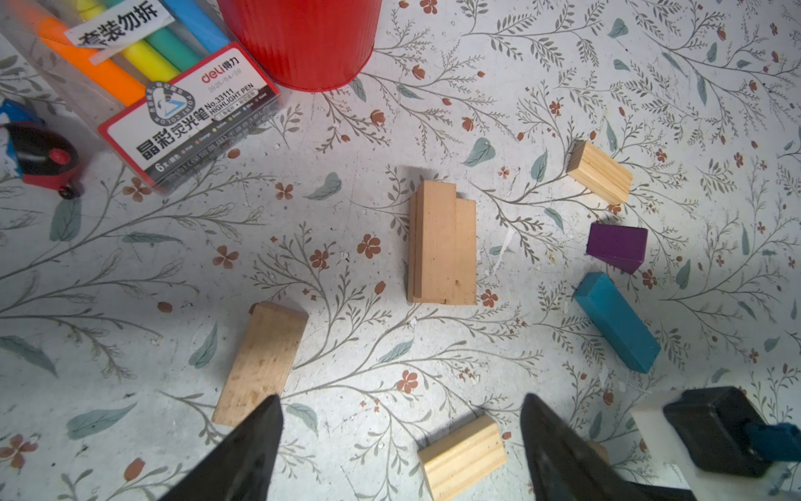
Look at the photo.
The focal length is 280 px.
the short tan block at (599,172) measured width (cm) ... 3.3
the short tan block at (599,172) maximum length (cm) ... 6.5
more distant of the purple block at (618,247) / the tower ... purple block
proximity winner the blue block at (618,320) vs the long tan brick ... long tan brick
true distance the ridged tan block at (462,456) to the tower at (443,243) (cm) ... 13.9
